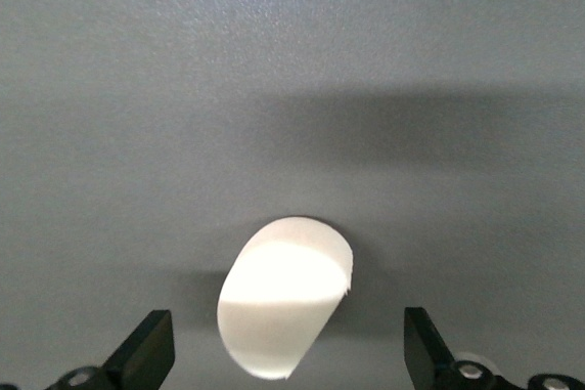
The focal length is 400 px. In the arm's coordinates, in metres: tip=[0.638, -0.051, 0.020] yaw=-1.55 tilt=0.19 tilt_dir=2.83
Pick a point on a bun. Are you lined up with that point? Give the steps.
Bun: at (283, 295)
Where the gripper would land: (290, 334)
Gap right in the picture ≈ 0.000 m
Gap up in the picture ≈ 0.025 m
Picture right, in the arm's axes = (cos(yaw), sin(yaw)) = (cos(-1.55), sin(-1.55)) = (0.021, -1.000)
Picture up, in the arm's axes = (-sin(yaw), cos(yaw)) = (1.000, 0.021)
Move = gap right × picture right + gap up × picture up = 0.000 × (0.021, -1.000) + 0.025 × (1.000, 0.021) = (0.025, 0.001) m
Target = tip + move = (0.638, -0.051) + (0.025, 0.001) = (0.663, -0.050) m
Length of the move = √(0.025² + 0.001²) = 0.025 m
Lined up (within 0.02 m)? 0.025 ≥ 0.02, so no
